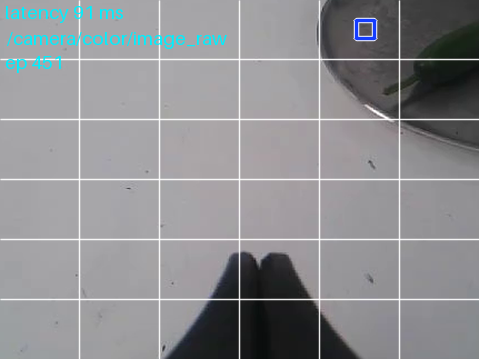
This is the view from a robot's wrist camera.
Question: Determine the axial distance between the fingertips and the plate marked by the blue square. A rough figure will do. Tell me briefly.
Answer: Estimated 31 cm.

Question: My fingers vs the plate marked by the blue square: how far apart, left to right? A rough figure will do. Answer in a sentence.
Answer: It comes to 8 cm to the right.

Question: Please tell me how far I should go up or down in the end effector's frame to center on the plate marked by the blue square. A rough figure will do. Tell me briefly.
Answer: 1 cm up in the tool frame.

